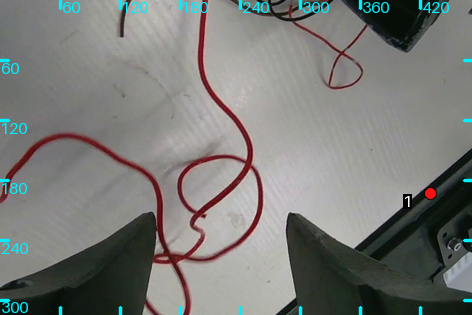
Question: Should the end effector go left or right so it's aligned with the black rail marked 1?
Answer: Right

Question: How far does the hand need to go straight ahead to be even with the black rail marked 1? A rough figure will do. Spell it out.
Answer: Five inches

